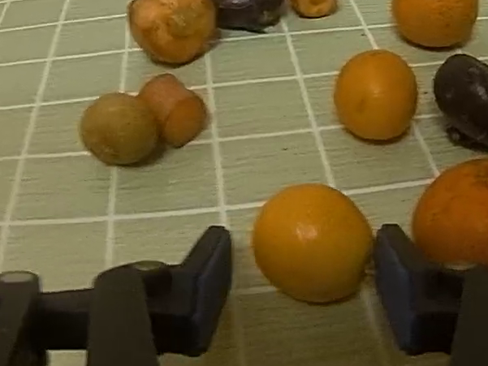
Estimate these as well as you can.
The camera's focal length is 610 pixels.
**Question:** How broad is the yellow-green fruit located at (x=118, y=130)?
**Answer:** Just about 2.6 cm.

